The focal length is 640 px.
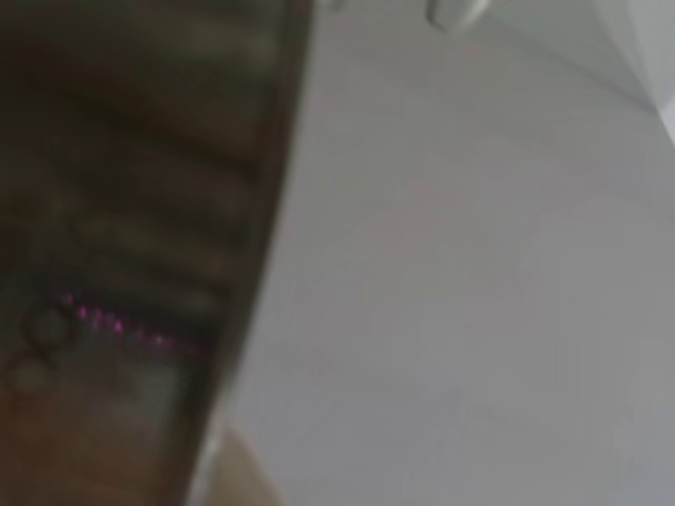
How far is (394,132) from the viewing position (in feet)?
1.637

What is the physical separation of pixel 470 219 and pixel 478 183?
32 mm

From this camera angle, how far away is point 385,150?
19.40 inches

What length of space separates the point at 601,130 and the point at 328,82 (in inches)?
10.05

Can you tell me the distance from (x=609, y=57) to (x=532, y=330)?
26.8 cm

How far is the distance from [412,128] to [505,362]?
19.5 centimetres

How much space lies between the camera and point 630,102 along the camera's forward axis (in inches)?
23.23

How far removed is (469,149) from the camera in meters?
0.520

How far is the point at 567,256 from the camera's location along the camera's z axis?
0.528m

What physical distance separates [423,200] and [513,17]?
0.194 m

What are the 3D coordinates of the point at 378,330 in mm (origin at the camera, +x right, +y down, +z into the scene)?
(24, 55, 459)

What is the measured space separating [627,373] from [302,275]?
278mm

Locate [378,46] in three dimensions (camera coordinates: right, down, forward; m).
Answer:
(0.026, -0.165, 0.509)

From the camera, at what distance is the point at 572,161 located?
55.2cm

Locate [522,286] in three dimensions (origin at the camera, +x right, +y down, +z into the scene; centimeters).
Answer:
(14.1, 2.5, 50.7)

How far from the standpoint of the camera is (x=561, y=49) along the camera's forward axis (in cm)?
57.5

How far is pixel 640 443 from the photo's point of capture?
1.664 ft

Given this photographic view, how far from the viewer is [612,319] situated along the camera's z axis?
0.528 meters
